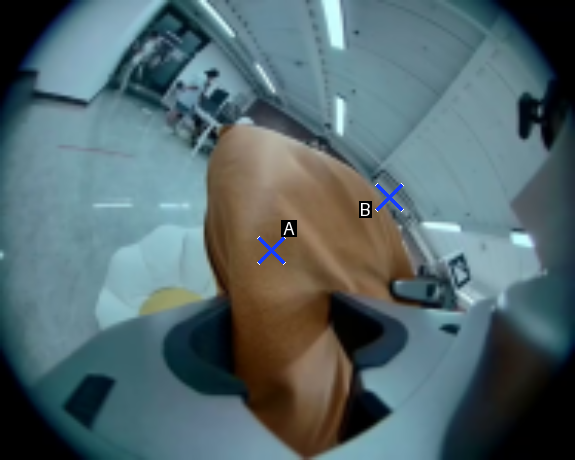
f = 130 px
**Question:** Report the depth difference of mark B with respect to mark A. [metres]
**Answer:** 3.14 m.

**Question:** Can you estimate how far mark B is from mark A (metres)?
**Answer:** 4.34 m.

